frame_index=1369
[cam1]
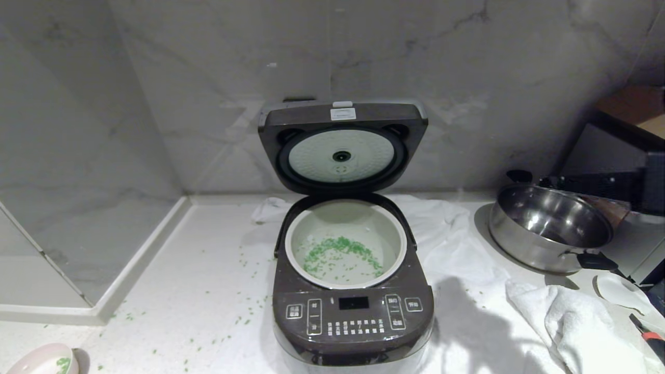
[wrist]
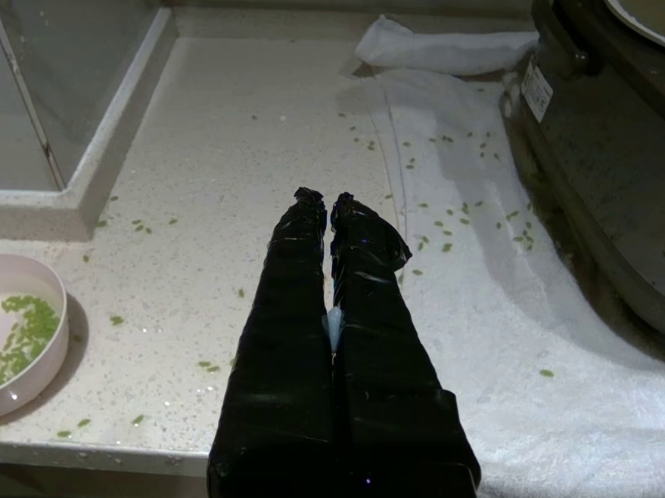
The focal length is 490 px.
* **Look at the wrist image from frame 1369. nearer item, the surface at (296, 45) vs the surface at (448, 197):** The surface at (448, 197)
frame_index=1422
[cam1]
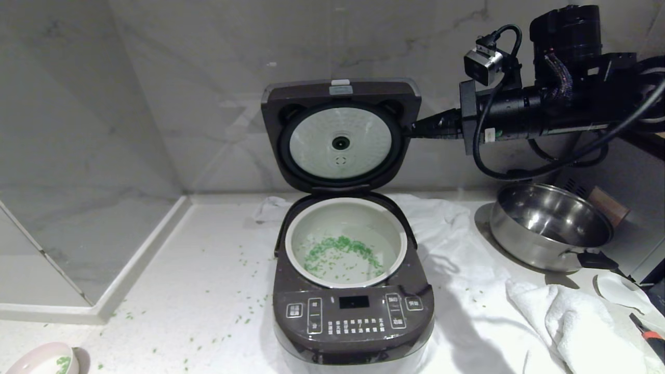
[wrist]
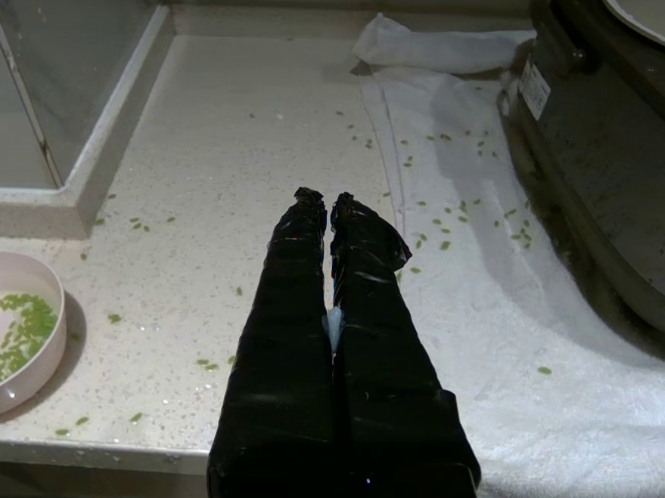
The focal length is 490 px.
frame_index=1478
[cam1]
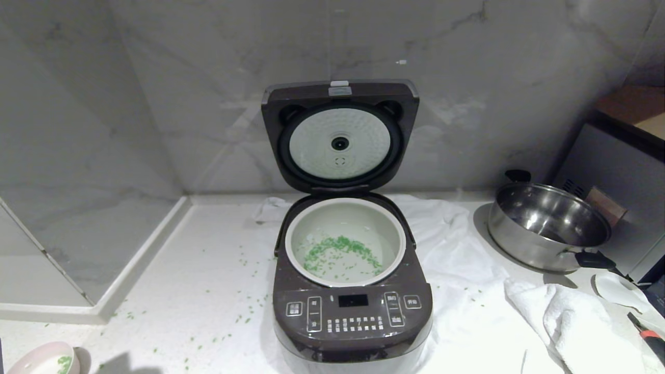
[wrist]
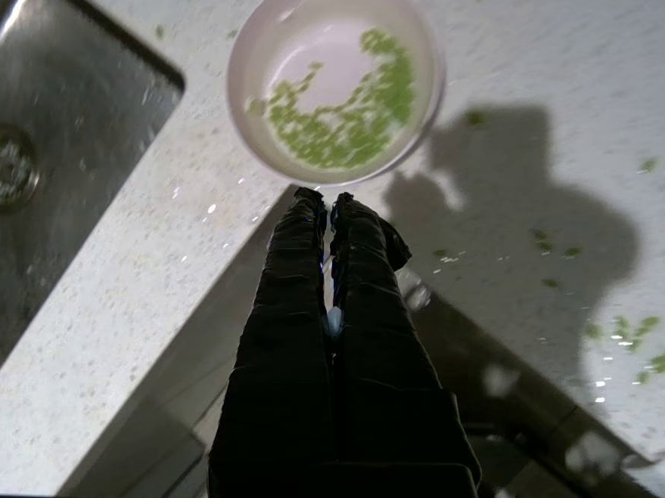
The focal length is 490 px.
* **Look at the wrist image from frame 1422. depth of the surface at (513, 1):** 27.9 inches
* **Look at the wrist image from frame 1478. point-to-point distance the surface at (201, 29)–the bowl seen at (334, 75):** 3.9 inches
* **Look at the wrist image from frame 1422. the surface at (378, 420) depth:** 3.0 inches
